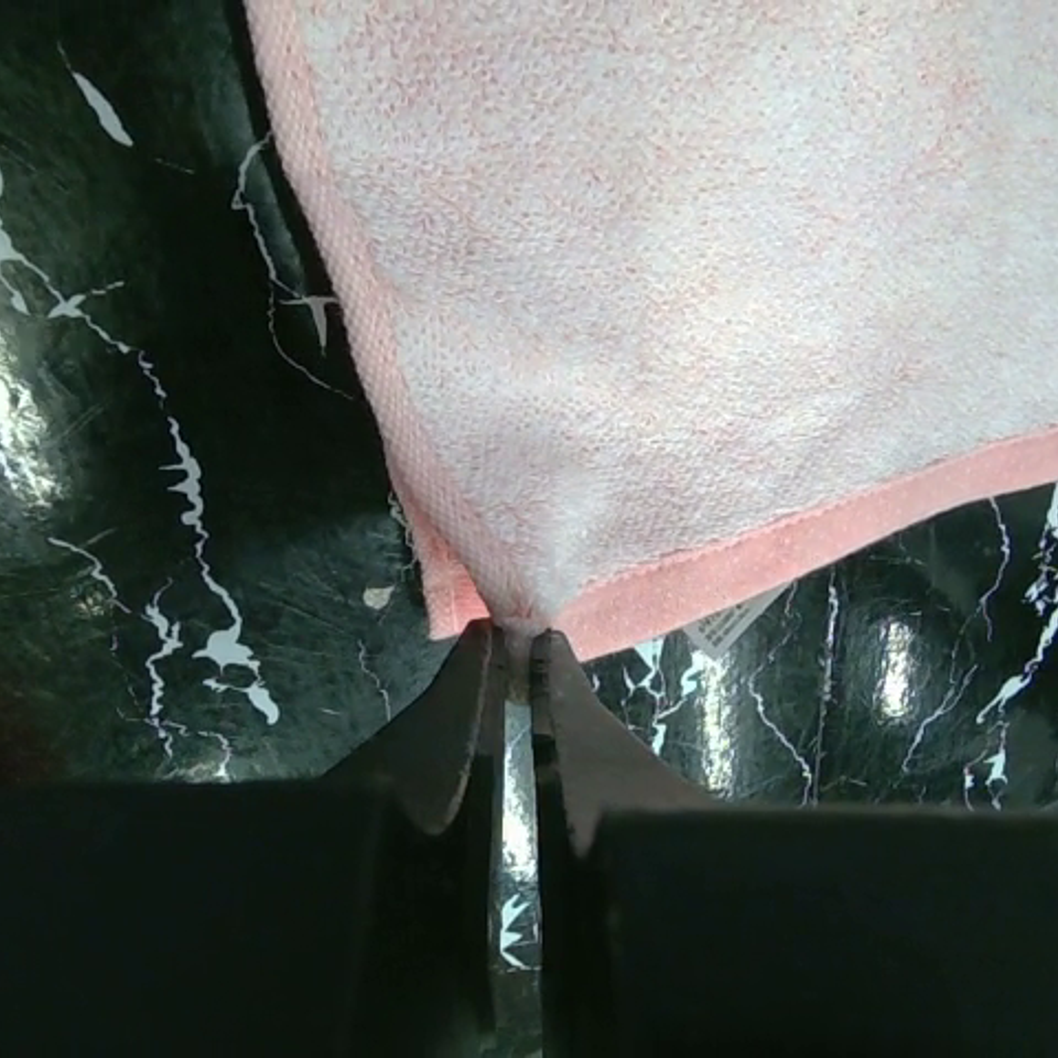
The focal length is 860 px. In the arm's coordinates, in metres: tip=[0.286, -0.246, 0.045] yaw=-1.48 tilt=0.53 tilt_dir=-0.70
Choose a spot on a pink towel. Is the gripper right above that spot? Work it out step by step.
Pink towel: pixel (728, 287)
Where the gripper would land: (516, 641)
Offset right in the picture ≈ 0.052 m
Offset up in the picture ≈ 0.053 m
Picture right, in the arm's axes = (cos(yaw), sin(yaw)) = (cos(-1.48), sin(-1.48)) = (0.091, -0.996)
Picture up, in the arm's axes = (-sin(yaw), cos(yaw)) = (0.996, 0.091)
Move = offset right × picture right + offset up × picture up = 0.052 × (0.091, -0.996) + 0.053 × (0.996, 0.091) = (0.058, -0.047) m
Goal = tip + move = (0.286, -0.246) + (0.058, -0.047) = (0.344, -0.293) m
Length of the move = √(0.058² + (-0.047)²) = 0.075 m
Lined up (within 0.02 m)? 0.075 ≥ 0.02, so no
